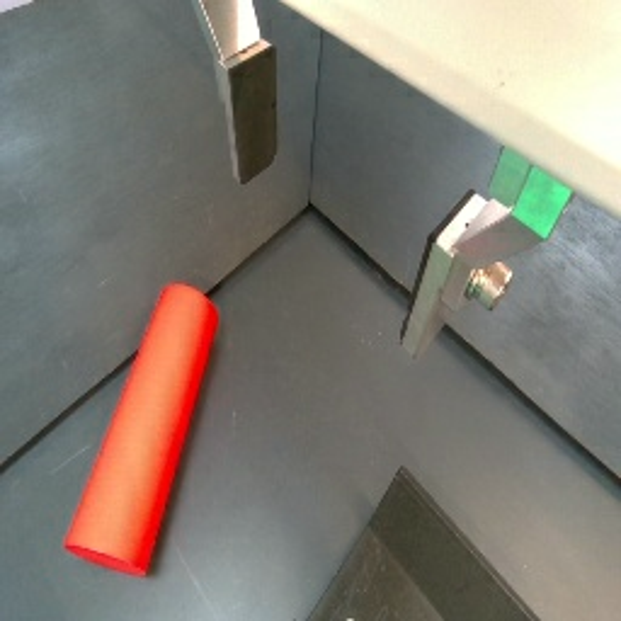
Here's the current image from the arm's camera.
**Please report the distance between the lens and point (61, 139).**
28.8 centimetres

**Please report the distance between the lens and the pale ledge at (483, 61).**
6.4 centimetres

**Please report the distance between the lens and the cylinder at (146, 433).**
24.8 centimetres

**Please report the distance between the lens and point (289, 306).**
35.6 centimetres

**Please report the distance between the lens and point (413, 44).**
7.2 centimetres

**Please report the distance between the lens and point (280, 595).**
24.6 centimetres

